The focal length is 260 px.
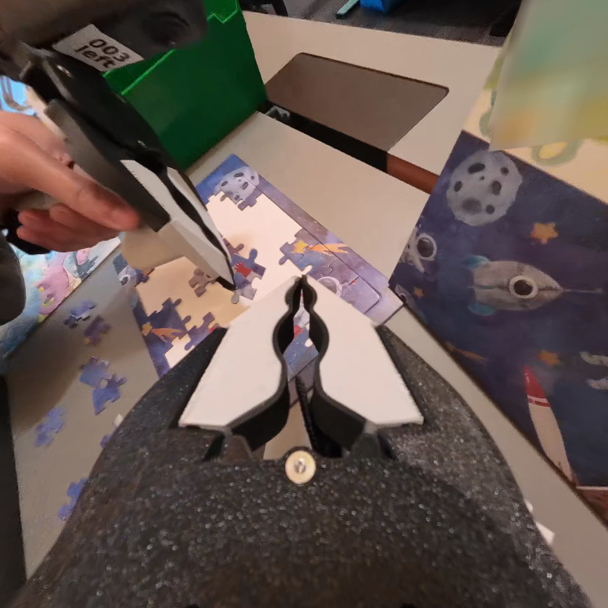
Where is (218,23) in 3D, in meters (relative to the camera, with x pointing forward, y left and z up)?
(0.275, 0.092, 0.303)

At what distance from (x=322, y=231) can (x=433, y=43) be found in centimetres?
27.0

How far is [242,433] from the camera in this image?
0.215ft

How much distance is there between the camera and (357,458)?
0.183ft

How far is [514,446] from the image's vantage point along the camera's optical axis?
148mm

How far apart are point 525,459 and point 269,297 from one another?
170 mm

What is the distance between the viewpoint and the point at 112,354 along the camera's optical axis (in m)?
0.279

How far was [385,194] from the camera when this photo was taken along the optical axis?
24.1cm

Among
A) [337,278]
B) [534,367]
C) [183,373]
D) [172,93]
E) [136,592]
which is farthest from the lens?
[172,93]

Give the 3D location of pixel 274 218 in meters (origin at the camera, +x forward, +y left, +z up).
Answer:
(0.276, 0.032, 0.092)

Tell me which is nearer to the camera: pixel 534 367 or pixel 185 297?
pixel 534 367

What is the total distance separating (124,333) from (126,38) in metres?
0.251

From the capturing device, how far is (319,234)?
248mm

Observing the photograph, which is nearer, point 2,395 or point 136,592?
point 136,592

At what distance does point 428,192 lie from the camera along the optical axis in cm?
24.6

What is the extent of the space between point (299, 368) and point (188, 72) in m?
0.350

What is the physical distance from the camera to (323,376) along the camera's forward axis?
7.6 cm

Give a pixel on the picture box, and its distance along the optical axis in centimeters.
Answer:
[513, 296], 12.2 centimeters
